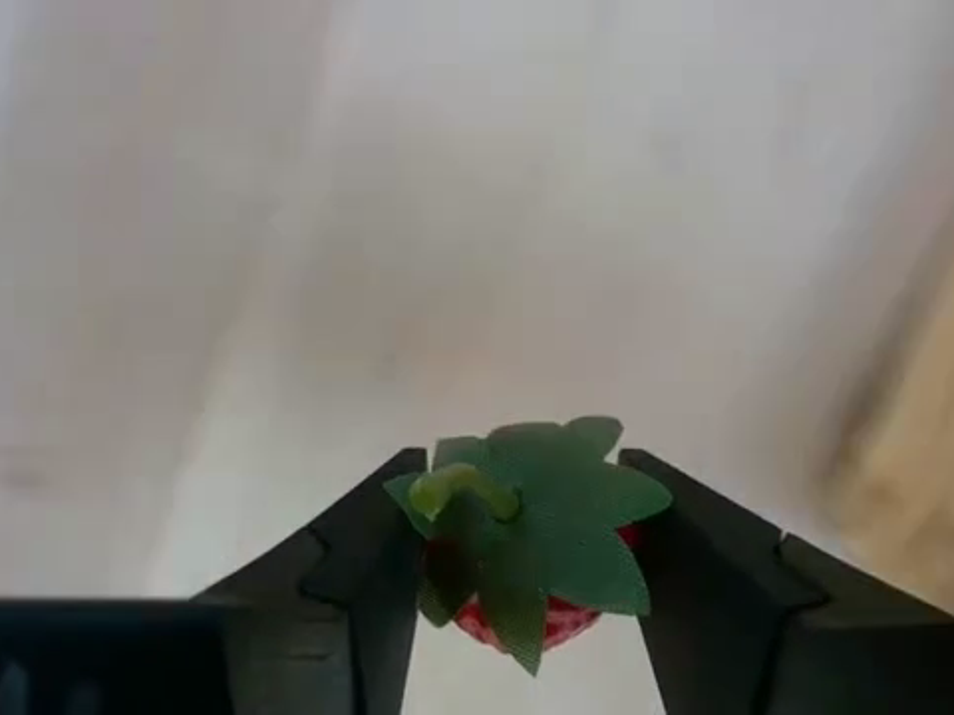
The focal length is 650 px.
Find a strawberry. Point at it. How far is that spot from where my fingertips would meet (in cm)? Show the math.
Where the fingertips would meet: at (524, 476), depth ≈ 11.0 cm
Strawberry: at (523, 507), depth ≈ 8.0 cm
Ahead = object depth - fingertip depth = 8.0 - 11.0 = -3.0 cm
Right of the fingertips ≈ -0.3 cm
Down from the fingertips ≈ -0.1 cm
Total distance = √(ahead² + right² + down²) = √((-3.0)² + (-0.3)² + (-0.1)²) = 3.0 cm
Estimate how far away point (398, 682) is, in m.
0.08
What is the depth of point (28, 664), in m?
0.04
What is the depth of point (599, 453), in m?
0.09
